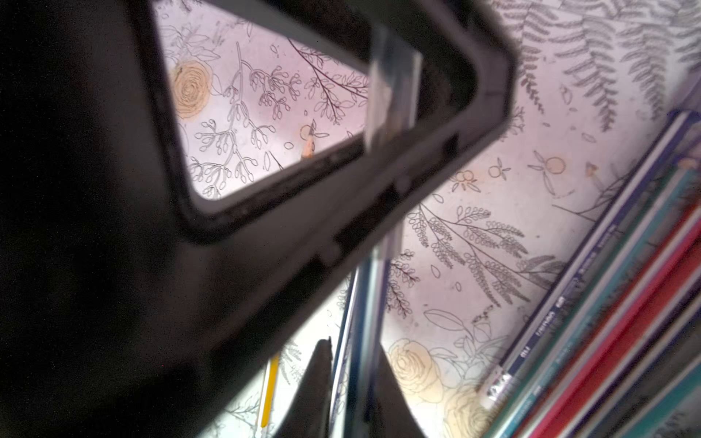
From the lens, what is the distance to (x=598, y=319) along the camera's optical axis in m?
0.116

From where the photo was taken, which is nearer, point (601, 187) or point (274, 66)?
point (601, 187)

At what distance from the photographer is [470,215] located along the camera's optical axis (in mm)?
131

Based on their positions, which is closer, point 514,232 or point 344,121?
point 514,232

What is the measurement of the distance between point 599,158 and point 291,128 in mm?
164

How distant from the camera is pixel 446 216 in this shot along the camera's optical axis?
0.134 meters

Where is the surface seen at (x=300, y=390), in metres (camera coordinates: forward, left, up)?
(0.069, 0.013, -0.046)

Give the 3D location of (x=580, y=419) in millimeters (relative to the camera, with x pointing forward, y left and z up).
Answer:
(111, -106, -86)

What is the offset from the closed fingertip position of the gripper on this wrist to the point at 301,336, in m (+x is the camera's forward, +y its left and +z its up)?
(0.052, 0.027, -0.017)

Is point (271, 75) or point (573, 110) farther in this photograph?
point (271, 75)

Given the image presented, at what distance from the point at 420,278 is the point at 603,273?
8.3 centimetres

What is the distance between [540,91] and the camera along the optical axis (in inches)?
5.02

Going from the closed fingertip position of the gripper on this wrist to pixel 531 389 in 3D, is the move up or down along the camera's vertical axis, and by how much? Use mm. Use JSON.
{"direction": "down", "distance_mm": 26}

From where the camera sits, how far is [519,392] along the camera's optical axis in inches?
4.70

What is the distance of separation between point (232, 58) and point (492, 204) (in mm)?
186

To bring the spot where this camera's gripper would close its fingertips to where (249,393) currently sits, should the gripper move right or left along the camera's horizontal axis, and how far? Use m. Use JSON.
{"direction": "left", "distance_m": 0.061}

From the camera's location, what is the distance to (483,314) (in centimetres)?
12.7

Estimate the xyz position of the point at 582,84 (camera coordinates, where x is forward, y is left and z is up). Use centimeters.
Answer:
(12.3, -11.9, 6.1)

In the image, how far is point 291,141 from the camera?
6.14 inches

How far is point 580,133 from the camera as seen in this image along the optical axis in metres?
0.123

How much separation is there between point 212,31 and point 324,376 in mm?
213

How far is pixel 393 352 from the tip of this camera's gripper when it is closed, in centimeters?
5.2

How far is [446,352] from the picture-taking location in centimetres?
13.0

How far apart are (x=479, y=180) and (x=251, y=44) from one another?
0.167 m

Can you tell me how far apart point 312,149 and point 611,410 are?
0.617 ft
